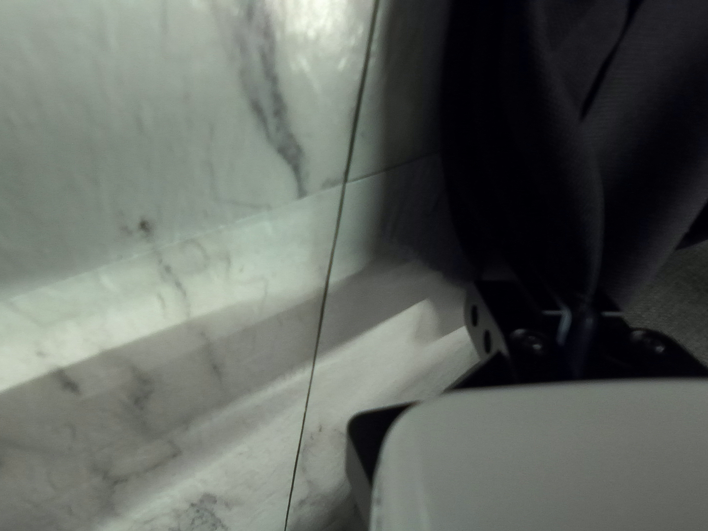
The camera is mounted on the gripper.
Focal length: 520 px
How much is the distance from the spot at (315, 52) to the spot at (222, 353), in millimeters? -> about 83 millimeters
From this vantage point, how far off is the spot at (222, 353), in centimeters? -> about 14.0 centimeters
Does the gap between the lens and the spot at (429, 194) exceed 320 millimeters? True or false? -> false
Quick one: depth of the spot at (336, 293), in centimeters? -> about 15.7 centimeters
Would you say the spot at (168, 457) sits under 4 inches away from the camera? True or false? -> false
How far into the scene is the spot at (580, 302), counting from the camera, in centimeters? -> about 12.9 centimeters
